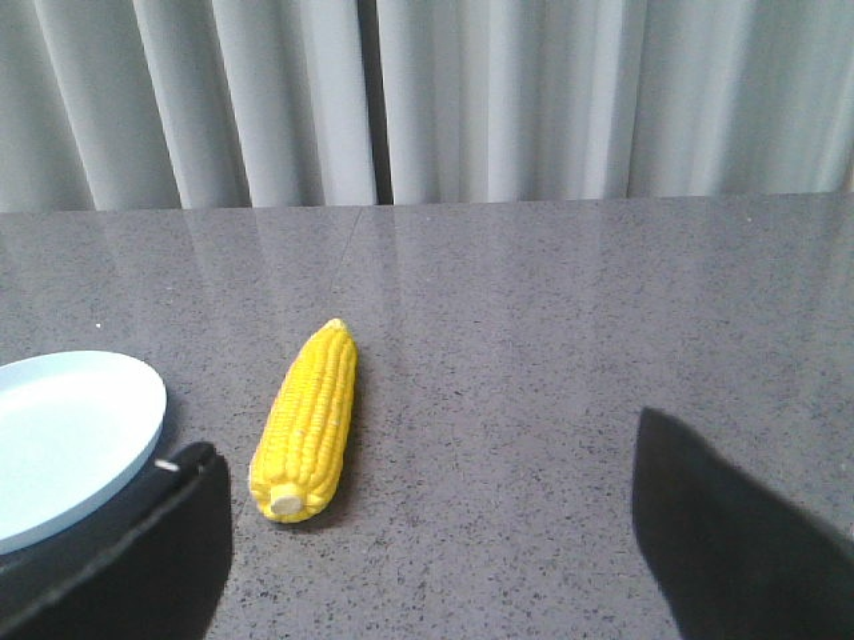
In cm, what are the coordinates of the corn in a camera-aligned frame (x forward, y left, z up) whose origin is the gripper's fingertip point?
(26.5, 6.9, -3.5)

